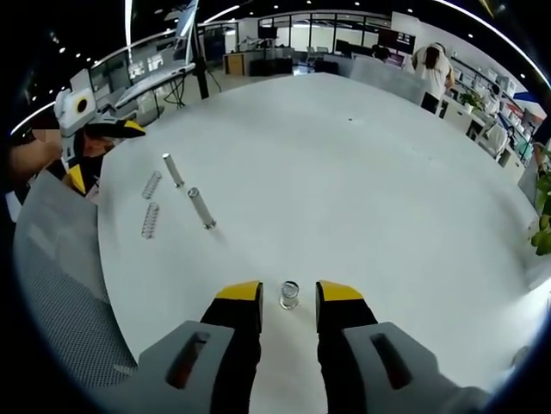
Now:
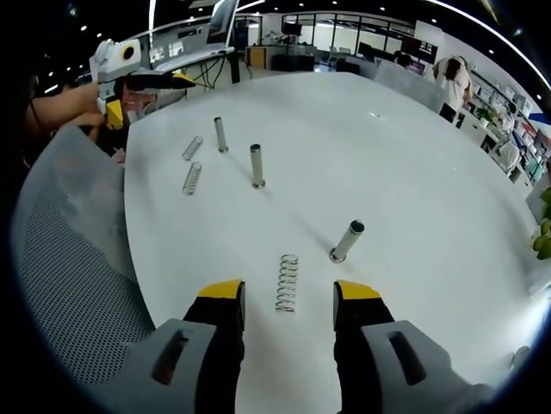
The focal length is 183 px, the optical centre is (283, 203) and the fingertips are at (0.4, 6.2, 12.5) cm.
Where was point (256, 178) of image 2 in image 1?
[206, 219]
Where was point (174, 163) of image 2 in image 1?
[135, 201]
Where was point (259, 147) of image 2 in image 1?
[198, 193]
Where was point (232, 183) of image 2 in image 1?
[188, 221]
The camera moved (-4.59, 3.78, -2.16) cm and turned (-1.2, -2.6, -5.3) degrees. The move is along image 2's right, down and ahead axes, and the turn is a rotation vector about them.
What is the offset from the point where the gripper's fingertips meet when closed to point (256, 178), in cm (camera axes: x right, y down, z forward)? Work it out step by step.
Match in image 1: (206, 219)
Lens distortion: too large to triangulate
Depth ≈ 21.5 cm
Right of the camera ≈ -3.2 cm
Down from the camera ≈ -3.1 cm
From the fingertips = (right, down, depth) − fingertips = (-3.2, -3.1, 21.5) − (0.4, 6.2, 12.5) = (-3.6, -9.3, 9.0) cm
Between the fingers? no
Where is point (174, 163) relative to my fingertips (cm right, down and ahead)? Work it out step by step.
Match in image 1: (135, 201)
Lens distortion: too large to triangulate
Depth ≈ 25.8 cm
Right of the camera ≈ -18.1 cm
Down from the camera ≈ -6.7 cm
From the fingertips = (right, down, depth) − fingertips = (-18.1, -6.7, 25.8) − (0.4, 6.2, 12.5) = (-18.5, -12.9, 13.3) cm
Between the fingers? no
